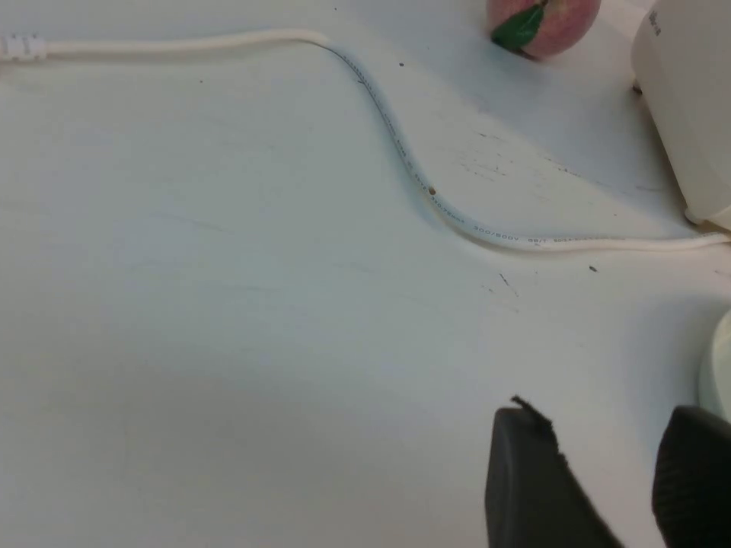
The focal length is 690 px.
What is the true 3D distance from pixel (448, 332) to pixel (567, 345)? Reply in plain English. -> Straight-line distance, pixel (448, 332) to pixel (567, 345): 6.0 centimeters.
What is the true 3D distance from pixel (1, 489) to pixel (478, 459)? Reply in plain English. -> Straight-line distance, pixel (1, 489) to pixel (478, 459): 14.9 centimeters.
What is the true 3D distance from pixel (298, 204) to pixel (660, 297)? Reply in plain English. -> Straight-line distance, pixel (298, 204) to pixel (660, 297): 19.5 centimeters.
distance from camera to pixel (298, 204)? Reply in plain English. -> Relative to the camera, pixel (298, 204) sits at a depth of 29.3 centimeters.
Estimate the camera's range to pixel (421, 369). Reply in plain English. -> From where the picture was taken, pixel (421, 369) is about 25.8 centimeters away.
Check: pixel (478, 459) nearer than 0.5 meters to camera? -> yes
